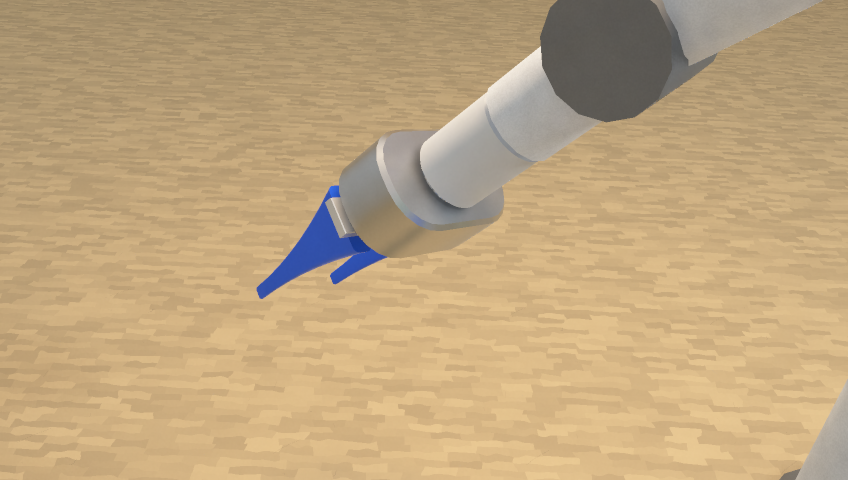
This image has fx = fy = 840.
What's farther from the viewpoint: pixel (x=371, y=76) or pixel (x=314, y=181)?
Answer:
pixel (x=371, y=76)
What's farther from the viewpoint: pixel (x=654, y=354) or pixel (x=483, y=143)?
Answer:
pixel (x=654, y=354)
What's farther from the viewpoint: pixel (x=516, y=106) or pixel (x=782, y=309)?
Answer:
pixel (x=782, y=309)
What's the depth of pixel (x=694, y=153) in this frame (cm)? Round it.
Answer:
about 124 cm
